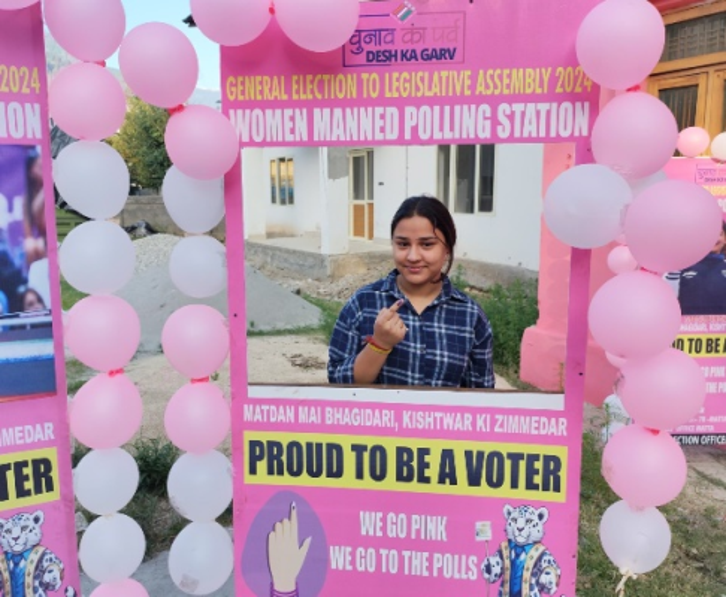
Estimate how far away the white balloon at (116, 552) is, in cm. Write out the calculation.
Opposite edges: (113, 514), (113, 581)
Actual size ≈ 22.9 cm
Apparent size = 581 - 514 = 67 px
Focal length ≈ 610 px
Distance = focal length × actual size / apparent size = 610 × 22.9 / 67 = 208.5 cm
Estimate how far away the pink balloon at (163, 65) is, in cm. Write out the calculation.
Opposite edges: (158, 22), (158, 106)
Actual size ≈ 25.0 cm
Apparent size = 106 - 22 = 84 px
Distance = focal length × actual size / apparent size = 610 × 25.0 / 84 = 181.5 cm
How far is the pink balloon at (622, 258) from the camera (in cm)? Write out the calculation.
Opposite edges: (616, 246), (631, 271)
Actual size ≈ 12.5 cm
Apparent size = √((631 - 616)² + (271 - 246)²) = 29 px
Distance = focal length × actual size / apparent size = 610 × 12.5 / 29 = 262.9 cm
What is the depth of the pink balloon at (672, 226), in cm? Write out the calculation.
Opposite edges: (623, 226), (720, 226)
Actual size ≈ 25.6 cm
Apparent size = 720 - 623 = 97 px
Distance = focal length × actual size / apparent size = 610 × 25.6 / 97 = 161.0 cm
